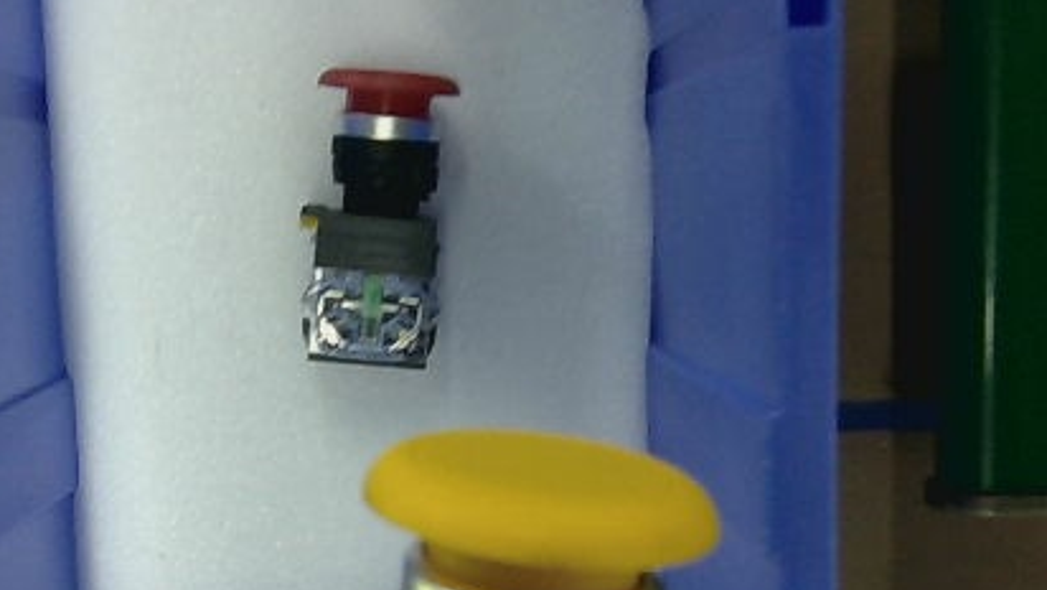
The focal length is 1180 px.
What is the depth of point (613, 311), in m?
0.346
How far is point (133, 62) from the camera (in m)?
0.339
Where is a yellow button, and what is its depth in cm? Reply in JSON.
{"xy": [547, 514], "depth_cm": 14.4}
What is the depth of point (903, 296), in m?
0.373
